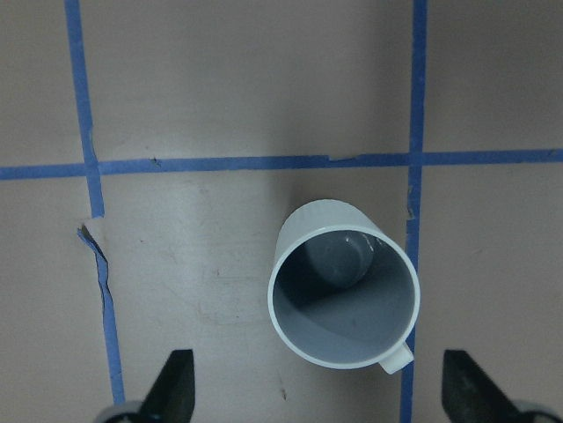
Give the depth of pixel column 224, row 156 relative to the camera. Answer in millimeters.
Its depth is about 301 mm.
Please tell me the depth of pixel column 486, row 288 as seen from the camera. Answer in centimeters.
It's about 32.3 cm away.
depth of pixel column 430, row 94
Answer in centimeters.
Pixel column 430, row 94 sits about 29.2 cm away.
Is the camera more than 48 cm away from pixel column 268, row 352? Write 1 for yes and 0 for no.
0
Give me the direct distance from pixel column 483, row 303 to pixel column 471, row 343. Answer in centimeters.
3.5 cm or so.
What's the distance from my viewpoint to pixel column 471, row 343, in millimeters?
It's 333 mm away.
